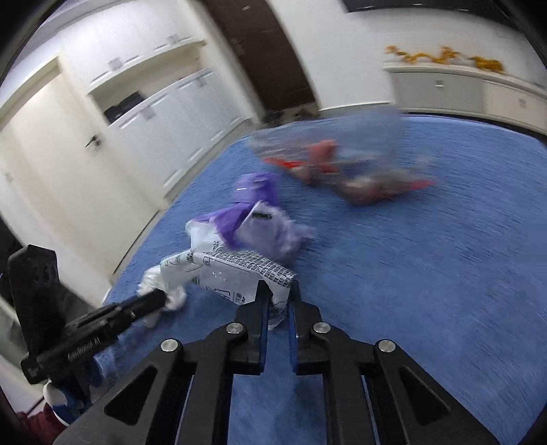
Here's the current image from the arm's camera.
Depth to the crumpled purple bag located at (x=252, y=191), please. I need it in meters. about 0.161 m
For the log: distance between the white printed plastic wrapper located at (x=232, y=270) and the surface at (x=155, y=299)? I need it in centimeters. about 9.7 cm
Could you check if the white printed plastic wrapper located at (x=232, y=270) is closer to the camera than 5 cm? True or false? false
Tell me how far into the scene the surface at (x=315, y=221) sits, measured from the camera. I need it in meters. about 0.172 m
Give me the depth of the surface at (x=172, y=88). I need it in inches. about 59.0 in
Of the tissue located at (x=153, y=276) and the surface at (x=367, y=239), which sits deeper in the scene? the tissue located at (x=153, y=276)
